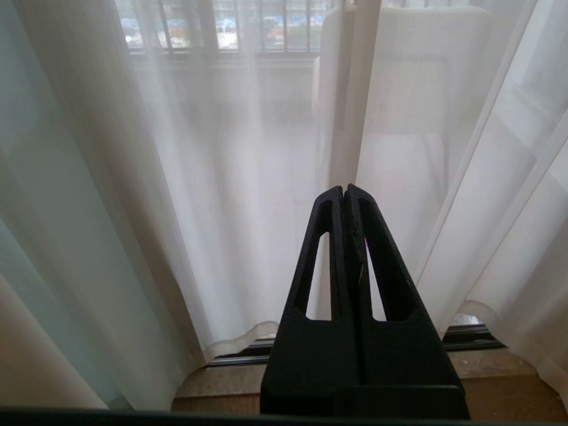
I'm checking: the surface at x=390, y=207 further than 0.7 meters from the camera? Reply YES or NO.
NO
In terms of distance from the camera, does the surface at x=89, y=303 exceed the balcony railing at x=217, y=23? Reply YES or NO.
YES
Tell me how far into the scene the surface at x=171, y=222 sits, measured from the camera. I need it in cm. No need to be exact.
Approximately 61 centimeters
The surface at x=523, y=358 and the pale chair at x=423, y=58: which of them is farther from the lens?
The surface at x=523, y=358
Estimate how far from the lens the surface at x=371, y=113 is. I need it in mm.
Approximately 462 millimeters
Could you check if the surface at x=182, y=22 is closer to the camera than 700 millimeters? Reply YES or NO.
YES
